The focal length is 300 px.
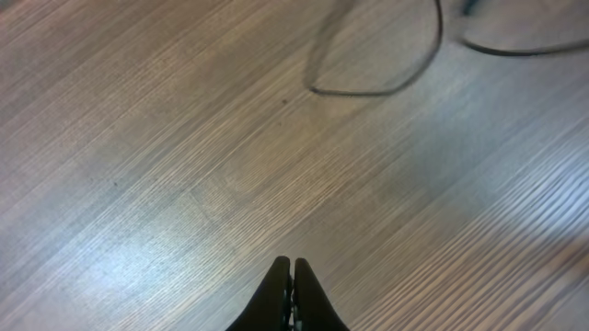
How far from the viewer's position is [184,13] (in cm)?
33.4

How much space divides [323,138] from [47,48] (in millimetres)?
317

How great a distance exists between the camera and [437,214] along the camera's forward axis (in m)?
0.34

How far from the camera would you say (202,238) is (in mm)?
321

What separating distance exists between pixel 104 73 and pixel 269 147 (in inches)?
7.80

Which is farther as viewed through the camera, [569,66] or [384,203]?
[569,66]

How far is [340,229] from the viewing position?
332mm

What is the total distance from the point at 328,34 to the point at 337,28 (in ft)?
0.04

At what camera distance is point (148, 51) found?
0.33 metres

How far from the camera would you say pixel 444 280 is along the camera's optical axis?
33.6cm

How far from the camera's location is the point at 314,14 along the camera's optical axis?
1.131 feet

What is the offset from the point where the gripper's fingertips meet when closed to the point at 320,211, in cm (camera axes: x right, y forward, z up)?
(2.9, 23.6, -1.7)

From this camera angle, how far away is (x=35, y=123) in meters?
0.32

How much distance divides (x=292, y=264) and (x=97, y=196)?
0.22m

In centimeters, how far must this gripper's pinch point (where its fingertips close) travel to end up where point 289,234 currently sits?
23.6

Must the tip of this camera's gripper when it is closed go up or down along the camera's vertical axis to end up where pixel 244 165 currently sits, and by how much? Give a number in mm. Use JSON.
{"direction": "up", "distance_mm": 35}

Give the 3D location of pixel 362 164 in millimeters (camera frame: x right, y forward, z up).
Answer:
(76, 338, 2)

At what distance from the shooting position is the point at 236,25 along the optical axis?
337 mm

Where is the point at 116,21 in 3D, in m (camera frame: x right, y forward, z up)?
(-0.198, 0.328, 0.161)

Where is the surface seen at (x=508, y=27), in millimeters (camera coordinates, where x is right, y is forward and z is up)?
(261, 361, 171)

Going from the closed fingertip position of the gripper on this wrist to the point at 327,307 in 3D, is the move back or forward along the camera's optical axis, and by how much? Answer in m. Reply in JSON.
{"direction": "back", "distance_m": 0.033}

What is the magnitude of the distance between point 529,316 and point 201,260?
379 mm

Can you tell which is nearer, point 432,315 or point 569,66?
point 432,315

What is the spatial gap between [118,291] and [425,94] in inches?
15.93
